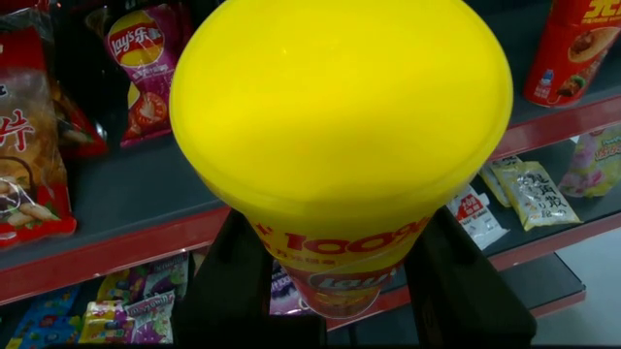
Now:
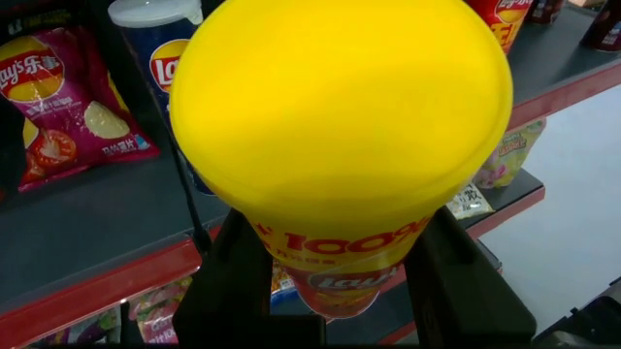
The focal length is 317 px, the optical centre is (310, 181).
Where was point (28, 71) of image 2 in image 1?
[137, 40]
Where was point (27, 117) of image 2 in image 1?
[132, 81]
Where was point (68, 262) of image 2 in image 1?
[154, 206]
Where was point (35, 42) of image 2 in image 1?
[144, 15]
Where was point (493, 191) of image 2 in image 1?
[583, 200]
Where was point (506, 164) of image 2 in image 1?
[603, 170]
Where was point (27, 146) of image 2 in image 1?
[130, 107]
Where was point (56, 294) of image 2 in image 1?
[143, 230]
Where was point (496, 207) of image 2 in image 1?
[584, 219]
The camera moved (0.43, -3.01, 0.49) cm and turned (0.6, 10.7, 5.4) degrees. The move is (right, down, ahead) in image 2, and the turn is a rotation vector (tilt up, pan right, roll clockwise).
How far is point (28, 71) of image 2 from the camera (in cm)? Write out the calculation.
In image 1: (137, 40)
Lens distortion: small
Corrected for the turn = (137, 40) rotated by (-0.6, -10.7, -5.4) degrees = (37, 47)
Disparity in y = 47 - 71 = -24 px
Pixels from centre = 47 - 181 = -134 px
Depth = (focal length * move down - pixels from centre * move ahead) / disparity = (317 * (-3.01) - (-134) * 0.49) / (-24) = (-954.17 - (-65.66)) / (-24) = -888.51 / (-24) = 37.0 cm
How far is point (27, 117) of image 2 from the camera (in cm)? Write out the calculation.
In image 1: (132, 81)
Lens distortion: small
Corrected for the turn = (132, 81) rotated by (-0.6, -10.7, -5.4) degrees = (34, 93)
Disparity in y = 93 - 117 = -24 px
Pixels from centre = 93 - 181 = -88 px
Depth = (focal length * move down - pixels from centre * move ahead) / disparity = (317 * (-3.01) - (-88) * 0.49) / (-24) = (-954.17 - (-43.12)) / (-24) = -911.05 / (-24) = 38.0 cm
